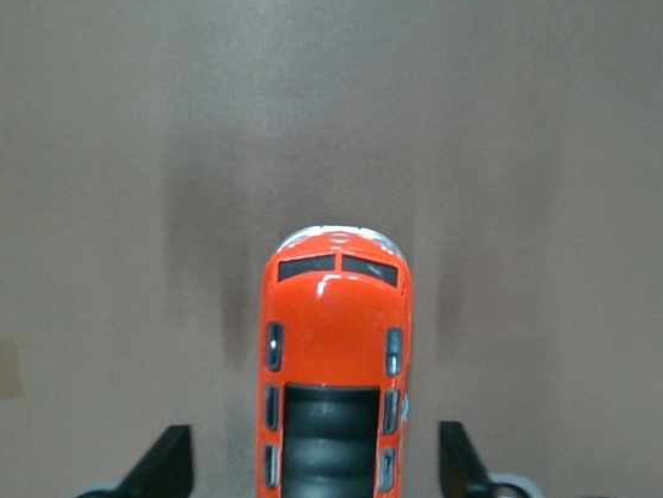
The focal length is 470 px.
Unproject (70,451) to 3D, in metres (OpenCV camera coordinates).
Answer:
(-0.105, 0.082, 0.189)

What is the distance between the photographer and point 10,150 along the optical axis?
18.0cm

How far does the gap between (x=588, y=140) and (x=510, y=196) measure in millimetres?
37

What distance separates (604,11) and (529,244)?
91 mm

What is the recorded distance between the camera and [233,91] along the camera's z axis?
177 millimetres

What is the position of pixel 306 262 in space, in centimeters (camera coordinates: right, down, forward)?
(-0.8, 0.4, 14.2)

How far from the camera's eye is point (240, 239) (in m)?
0.181

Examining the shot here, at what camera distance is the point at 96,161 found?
180 millimetres

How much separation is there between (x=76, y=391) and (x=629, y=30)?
0.836 feet

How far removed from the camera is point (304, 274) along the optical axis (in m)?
0.139

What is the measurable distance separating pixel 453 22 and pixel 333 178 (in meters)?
0.073

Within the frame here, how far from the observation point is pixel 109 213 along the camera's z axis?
0.181 meters

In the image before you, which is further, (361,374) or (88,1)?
(88,1)

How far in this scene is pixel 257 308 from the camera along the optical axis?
0.601 ft

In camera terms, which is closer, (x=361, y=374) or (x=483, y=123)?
(x=361, y=374)

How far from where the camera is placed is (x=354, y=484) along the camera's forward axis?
0.135 metres

